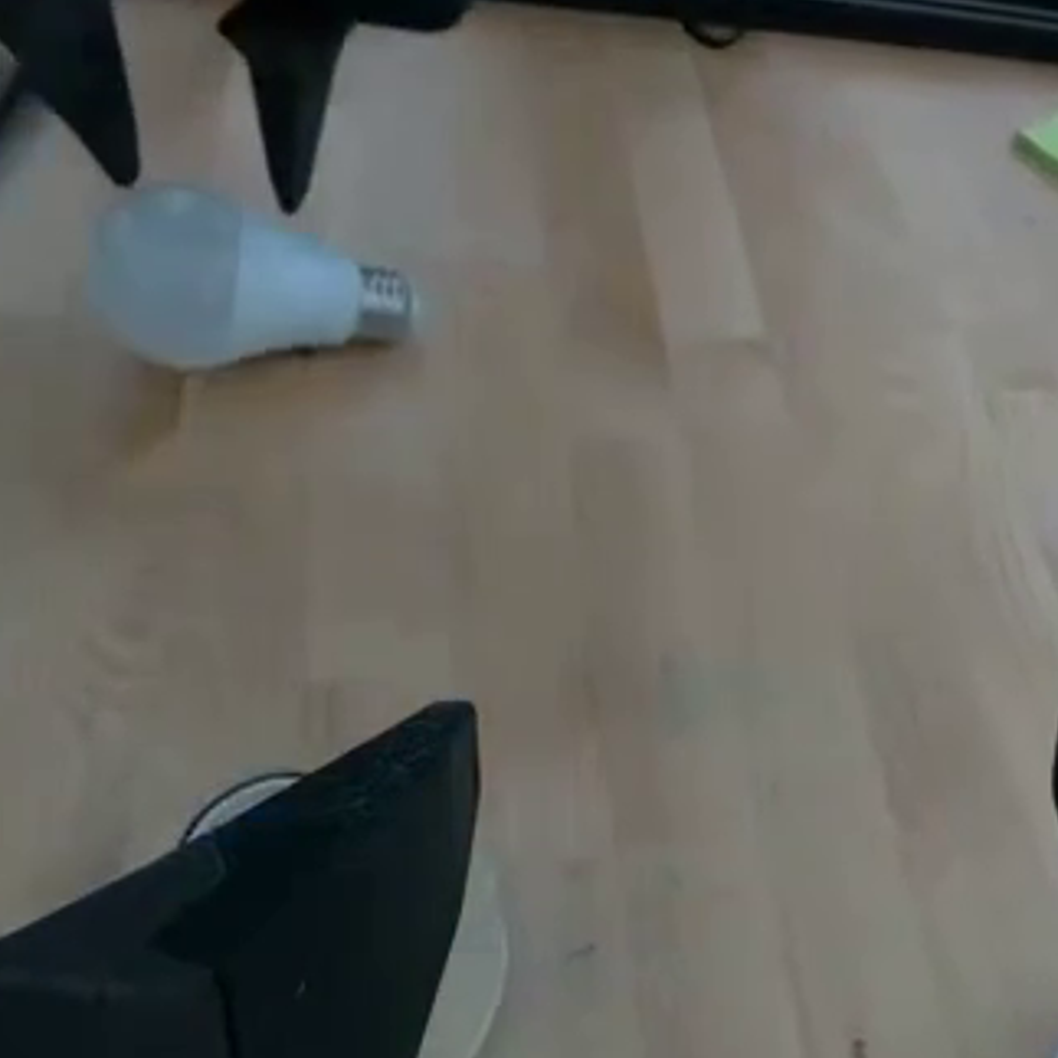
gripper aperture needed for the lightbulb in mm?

50

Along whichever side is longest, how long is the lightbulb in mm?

84

